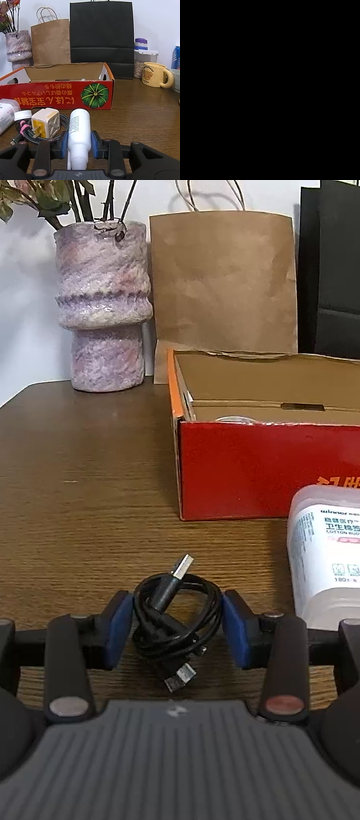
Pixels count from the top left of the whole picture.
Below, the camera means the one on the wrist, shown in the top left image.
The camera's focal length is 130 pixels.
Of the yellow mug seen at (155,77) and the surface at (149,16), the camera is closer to the yellow mug seen at (155,77).
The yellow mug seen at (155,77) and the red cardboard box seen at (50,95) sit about 369 mm from each other.
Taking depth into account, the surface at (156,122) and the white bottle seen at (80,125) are 197 mm apart.
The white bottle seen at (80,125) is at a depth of 136 mm.
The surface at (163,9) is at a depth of 506 mm.
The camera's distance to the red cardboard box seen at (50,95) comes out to 291 mm.
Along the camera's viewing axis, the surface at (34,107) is 307 mm out.
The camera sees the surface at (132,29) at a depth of 470 mm.
